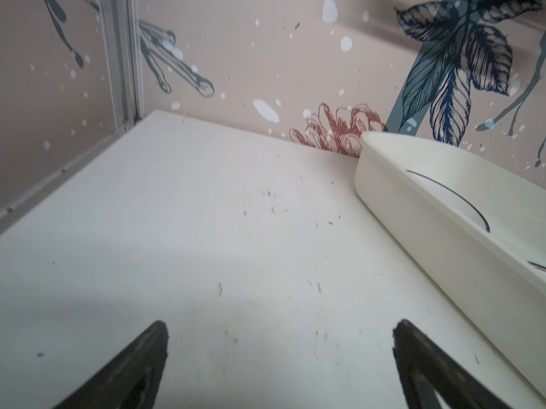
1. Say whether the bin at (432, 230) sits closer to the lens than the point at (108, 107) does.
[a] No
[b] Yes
[b]
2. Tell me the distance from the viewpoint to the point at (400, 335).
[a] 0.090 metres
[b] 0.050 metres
[a]
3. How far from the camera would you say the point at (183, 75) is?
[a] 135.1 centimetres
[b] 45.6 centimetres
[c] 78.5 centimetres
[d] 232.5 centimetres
[b]
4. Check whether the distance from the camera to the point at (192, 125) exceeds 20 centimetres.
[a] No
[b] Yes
[b]
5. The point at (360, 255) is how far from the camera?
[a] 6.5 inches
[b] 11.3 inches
[b]
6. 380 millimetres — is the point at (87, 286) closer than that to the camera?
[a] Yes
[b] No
[a]
